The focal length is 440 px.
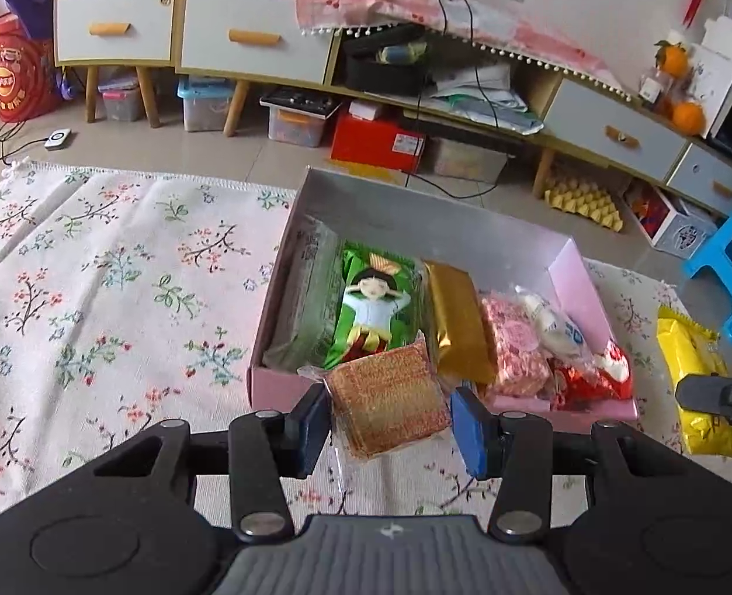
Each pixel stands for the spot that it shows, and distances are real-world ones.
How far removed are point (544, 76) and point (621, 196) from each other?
0.67 m

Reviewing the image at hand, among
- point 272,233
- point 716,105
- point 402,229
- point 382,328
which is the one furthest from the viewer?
point 716,105

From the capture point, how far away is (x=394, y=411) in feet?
0.48

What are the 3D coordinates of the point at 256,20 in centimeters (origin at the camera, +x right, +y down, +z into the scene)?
(-25.2, -61.2, 80.4)

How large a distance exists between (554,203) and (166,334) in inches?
45.61

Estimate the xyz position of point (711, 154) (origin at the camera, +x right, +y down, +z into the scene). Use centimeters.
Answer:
(103.1, -43.3, 95.0)

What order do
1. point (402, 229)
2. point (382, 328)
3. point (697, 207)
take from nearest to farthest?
point (382, 328) < point (402, 229) < point (697, 207)

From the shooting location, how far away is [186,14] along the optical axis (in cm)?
77.8

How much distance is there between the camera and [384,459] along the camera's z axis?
23.7 cm

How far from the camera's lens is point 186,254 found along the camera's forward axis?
30.7 centimetres

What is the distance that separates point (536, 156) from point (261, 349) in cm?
115.3

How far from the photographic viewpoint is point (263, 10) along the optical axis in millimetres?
787

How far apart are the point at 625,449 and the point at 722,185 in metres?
1.49

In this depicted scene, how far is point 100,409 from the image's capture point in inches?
8.34

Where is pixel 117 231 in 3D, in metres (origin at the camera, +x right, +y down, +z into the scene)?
(-0.198, -0.051, 0.303)

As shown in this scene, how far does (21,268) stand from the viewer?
256 mm

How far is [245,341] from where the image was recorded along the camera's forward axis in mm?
269

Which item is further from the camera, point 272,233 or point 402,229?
point 402,229

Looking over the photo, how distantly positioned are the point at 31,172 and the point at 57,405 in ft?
0.90

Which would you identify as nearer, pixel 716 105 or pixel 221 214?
pixel 221 214

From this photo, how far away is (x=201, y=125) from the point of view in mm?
1038

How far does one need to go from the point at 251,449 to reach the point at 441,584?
0.05 metres

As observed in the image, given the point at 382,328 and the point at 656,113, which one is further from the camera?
the point at 656,113
